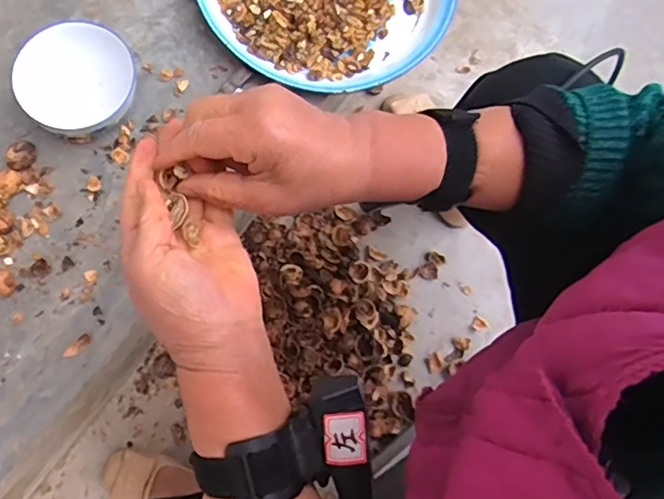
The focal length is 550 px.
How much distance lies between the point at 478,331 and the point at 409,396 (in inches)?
6.09

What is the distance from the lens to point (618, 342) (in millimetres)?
221

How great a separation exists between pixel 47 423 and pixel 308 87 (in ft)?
1.635

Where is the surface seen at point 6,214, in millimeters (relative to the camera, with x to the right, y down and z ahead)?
(-383, -40, 593)

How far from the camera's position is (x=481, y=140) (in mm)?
367

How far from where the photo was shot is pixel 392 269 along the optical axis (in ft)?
2.940

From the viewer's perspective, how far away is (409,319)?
2.897 feet

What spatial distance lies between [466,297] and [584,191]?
21.73 inches

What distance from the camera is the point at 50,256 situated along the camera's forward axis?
0.607 meters

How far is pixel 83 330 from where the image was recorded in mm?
596

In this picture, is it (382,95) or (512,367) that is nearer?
(512,367)

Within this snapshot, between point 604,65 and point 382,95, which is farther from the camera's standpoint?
point 382,95

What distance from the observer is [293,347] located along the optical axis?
2.636ft

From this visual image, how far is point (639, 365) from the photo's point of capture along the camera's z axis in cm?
20.6

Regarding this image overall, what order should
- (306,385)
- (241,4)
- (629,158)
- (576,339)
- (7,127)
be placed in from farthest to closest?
(306,385)
(241,4)
(7,127)
(629,158)
(576,339)

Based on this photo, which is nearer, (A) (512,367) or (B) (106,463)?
(A) (512,367)

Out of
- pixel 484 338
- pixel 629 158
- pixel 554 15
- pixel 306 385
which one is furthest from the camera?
pixel 554 15

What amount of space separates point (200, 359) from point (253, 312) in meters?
0.045

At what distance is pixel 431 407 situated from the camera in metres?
0.420

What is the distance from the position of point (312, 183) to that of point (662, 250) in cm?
17.3

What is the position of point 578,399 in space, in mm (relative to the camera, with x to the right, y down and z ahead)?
(90, 55, 228)

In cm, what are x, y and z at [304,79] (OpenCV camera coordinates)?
(-3.8, -22.3, 70.3)

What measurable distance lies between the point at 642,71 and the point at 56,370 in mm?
1110
